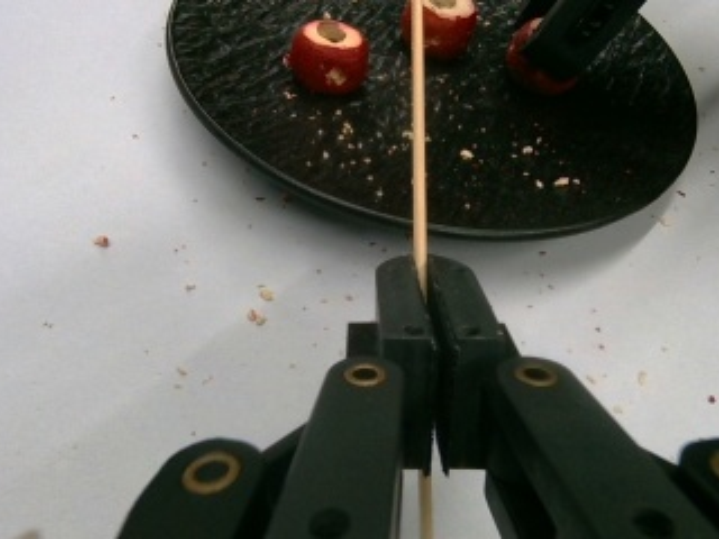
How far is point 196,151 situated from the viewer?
176 millimetres

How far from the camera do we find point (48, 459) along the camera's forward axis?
11.6 centimetres

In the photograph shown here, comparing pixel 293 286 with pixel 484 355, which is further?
pixel 293 286

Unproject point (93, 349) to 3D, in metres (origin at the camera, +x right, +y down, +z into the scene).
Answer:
(-0.071, 0.021, 0.132)

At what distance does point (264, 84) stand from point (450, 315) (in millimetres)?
134

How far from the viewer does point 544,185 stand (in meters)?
0.163

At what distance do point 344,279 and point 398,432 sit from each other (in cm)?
9.5

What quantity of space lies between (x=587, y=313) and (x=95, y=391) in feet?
0.475

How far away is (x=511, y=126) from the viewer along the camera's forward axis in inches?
7.38

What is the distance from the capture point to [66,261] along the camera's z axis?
0.145 metres

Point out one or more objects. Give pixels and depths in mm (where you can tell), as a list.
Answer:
- thin wooden skewer (416, 144)
- plate (567, 158): 176 mm
- sheet (259, 313): 143 mm

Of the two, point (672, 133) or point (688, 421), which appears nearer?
point (688, 421)

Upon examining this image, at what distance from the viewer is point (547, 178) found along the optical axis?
0.545ft

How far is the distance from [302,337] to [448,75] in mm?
131

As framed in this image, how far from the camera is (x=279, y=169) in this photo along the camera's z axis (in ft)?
0.468

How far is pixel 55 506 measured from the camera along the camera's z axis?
0.111 metres

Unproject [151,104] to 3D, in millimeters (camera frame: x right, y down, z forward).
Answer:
(-79, -63, 187)
